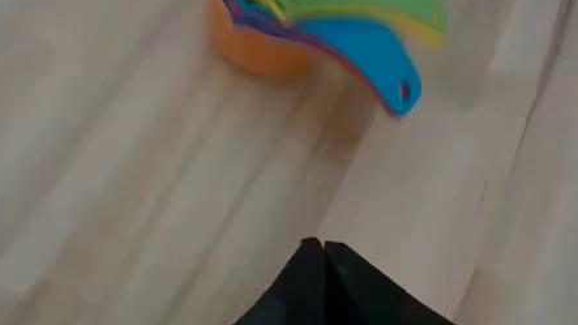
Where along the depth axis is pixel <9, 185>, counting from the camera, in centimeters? Around 21.8 cm
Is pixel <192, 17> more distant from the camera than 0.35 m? No
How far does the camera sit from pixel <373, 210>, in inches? Around 10.7 in
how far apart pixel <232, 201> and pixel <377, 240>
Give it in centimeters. Around 9.6 cm
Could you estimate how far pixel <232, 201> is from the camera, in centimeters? Around 24.8 cm
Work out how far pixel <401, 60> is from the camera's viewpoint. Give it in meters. Around 0.236 m
